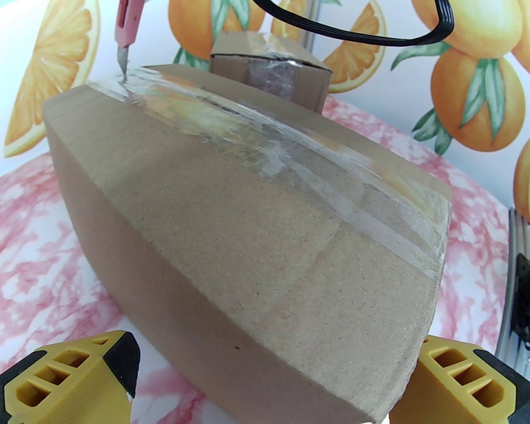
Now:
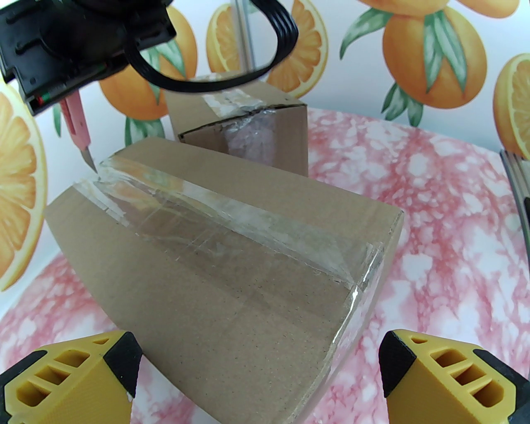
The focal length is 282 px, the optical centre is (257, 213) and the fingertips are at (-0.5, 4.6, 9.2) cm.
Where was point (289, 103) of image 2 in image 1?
[316, 64]
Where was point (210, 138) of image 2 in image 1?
[236, 66]
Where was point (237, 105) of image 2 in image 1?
[270, 50]
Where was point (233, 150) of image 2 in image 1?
[252, 84]
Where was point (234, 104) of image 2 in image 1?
[269, 48]
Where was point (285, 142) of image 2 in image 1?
[301, 98]
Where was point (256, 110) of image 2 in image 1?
[285, 58]
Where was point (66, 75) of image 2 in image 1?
out of view
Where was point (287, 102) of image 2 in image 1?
[316, 63]
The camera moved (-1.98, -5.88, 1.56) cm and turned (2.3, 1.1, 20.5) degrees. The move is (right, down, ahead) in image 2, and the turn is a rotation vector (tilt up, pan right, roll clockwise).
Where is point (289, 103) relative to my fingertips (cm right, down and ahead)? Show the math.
Same point in image 1: (316, 64)
Lens distortion: too large to triangulate
Depth by eye ≈ 26.0 cm
Right of the camera ≈ 3.1 cm
Down from the camera ≈ -10.8 cm
Offset = (right, down, depth) − fingertips = (3.1, -10.8, 26.0) − (-0.5, 4.6, 9.2) = (3.6, -15.4, 16.8) cm
Between the fingers? no
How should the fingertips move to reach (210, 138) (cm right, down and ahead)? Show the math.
Same point in image 1: (236, 66)
Lens distortion: too large to triangulate
Depth by eye ≈ 24.6 cm
Right of the camera ≈ -4.2 cm
Down from the camera ≈ -6.8 cm
Offset = (right, down, depth) − fingertips = (-4.2, -6.8, 24.6) − (-0.5, 4.6, 9.2) = (-3.7, -11.4, 15.4) cm
Between the fingers? no
